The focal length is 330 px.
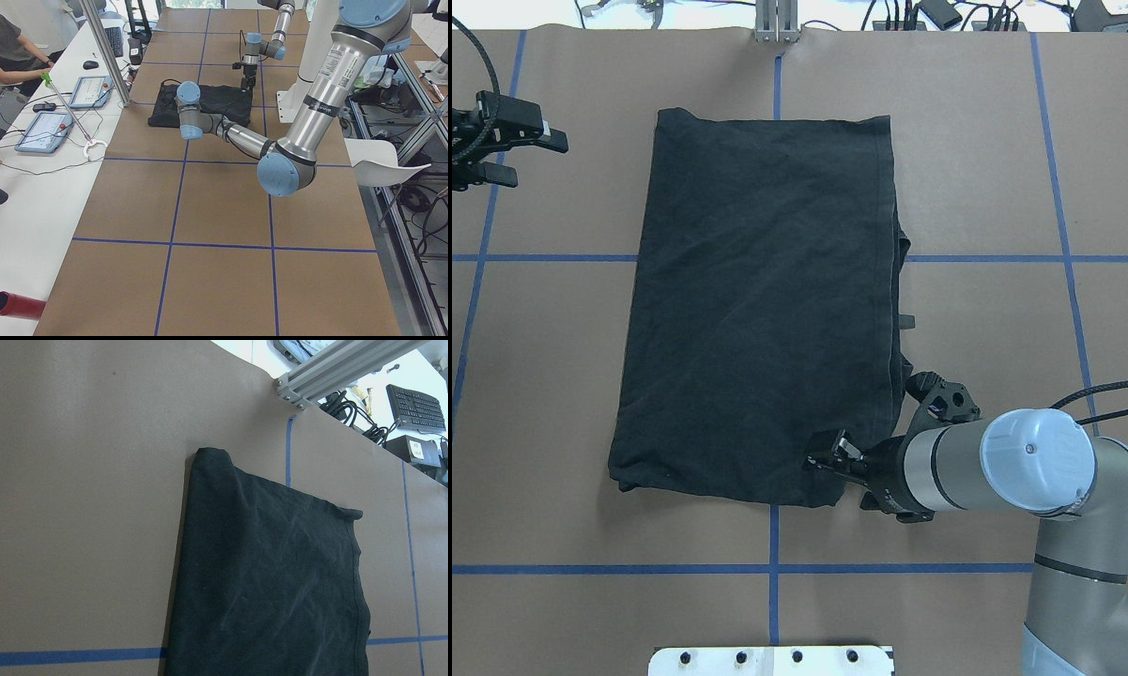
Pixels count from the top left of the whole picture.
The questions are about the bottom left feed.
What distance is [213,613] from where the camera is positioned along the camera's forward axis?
36.1 cm

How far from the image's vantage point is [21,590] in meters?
0.27

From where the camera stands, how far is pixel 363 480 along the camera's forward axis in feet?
2.11

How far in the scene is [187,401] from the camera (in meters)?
0.41

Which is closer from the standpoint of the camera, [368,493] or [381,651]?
[381,651]

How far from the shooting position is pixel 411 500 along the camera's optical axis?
76.3 cm

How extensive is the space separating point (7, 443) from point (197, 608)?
0.24 meters

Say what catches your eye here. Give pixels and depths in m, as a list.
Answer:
- aluminium rail [337,367]: 0.450 m

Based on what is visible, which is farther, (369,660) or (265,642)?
(369,660)

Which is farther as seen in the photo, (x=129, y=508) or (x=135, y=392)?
(x=135, y=392)

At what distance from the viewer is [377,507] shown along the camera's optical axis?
0.66 metres

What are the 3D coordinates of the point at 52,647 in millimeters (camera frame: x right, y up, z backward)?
(-144, -115, -271)

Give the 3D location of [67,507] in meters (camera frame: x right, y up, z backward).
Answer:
(-0.144, 0.003, -0.300)

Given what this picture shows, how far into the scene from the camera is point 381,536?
0.64m

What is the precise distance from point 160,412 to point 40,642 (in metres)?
0.26

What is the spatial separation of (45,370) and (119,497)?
13.8cm

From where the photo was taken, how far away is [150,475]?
359mm

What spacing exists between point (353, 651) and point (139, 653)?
355 mm
